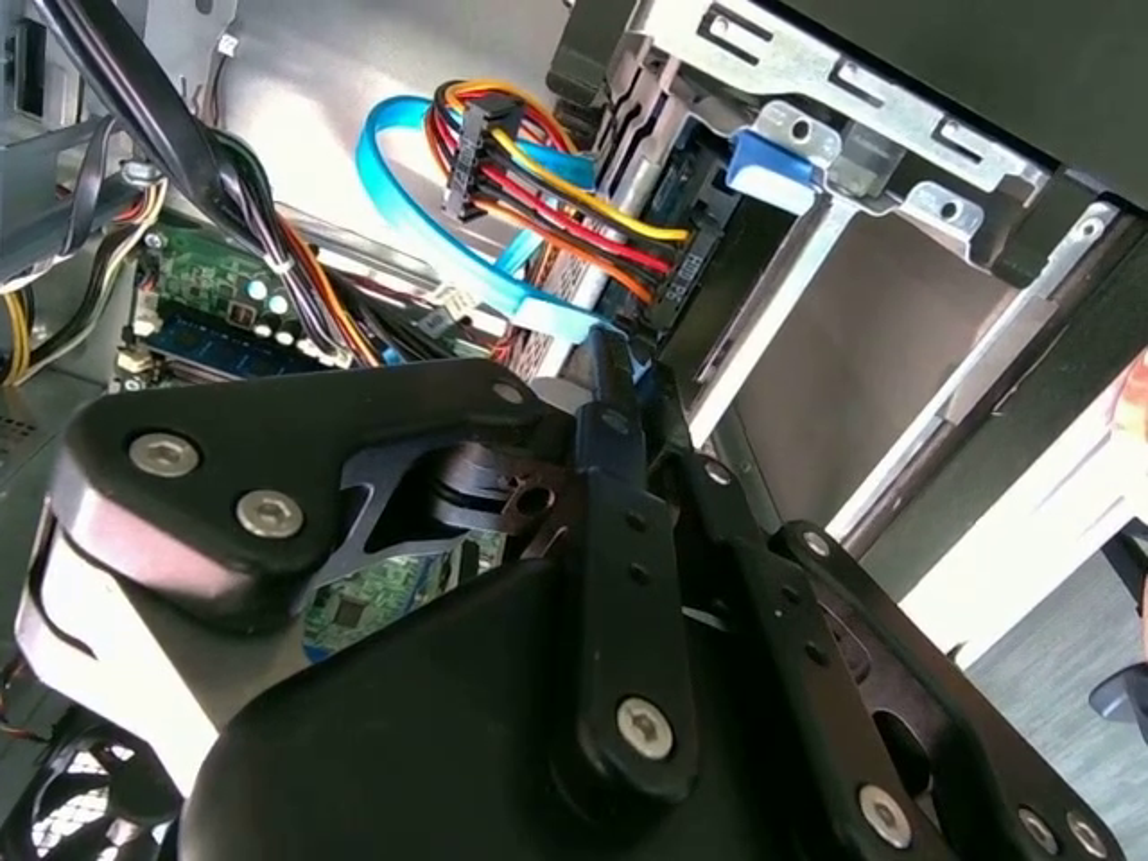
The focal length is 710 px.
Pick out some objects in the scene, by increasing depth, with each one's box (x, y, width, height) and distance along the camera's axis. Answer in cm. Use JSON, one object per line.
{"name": "metal drive bracket", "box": [630, 0, 418, 194], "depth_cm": 11.7}
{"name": "black cable bundle", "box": [34, 0, 212, 235], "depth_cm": 15.2}
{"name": "blue flat cable", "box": [357, 97, 253, 246], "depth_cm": 15.9}
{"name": "black cable bundle", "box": [61, 117, 54, 141], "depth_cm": 20.9}
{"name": "black cable bundle", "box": [212, 129, 125, 223], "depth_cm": 21.8}
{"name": "blue flat cable", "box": [495, 231, 49, 45], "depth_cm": 24.1}
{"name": "black cable bundle", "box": [326, 269, 128, 93], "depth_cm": 25.4}
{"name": "green circuit board", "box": [152, 224, 142, 104], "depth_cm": 29.3}
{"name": "black cable bundle", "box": [30, 228, 103, 138], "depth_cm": 29.8}
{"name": "black cooling fan", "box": [0, 709, 183, 152], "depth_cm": 31.9}
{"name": "green circuit board", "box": [305, 556, 145, 97], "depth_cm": 39.6}

